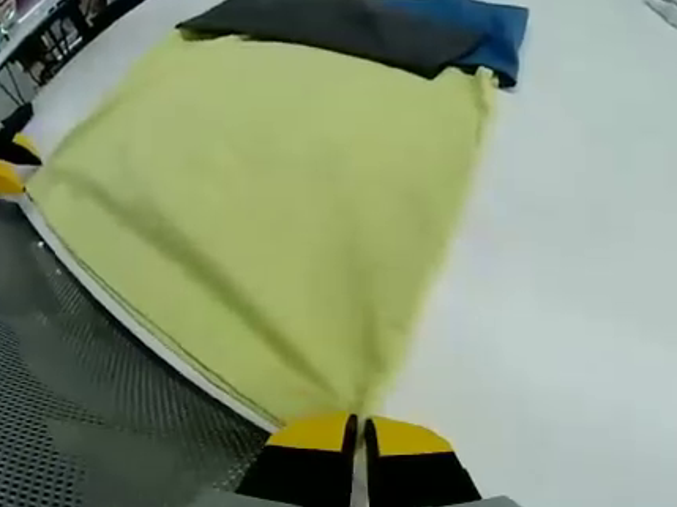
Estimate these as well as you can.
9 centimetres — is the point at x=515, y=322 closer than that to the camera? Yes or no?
no
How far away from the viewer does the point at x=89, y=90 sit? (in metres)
0.292 metres
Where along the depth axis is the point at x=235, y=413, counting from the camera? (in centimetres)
12.4 centimetres
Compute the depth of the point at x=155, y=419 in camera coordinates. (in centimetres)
12.6 centimetres
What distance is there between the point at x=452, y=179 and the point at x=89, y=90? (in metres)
0.427 metres
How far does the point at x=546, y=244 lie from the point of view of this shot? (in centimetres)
13.9 centimetres
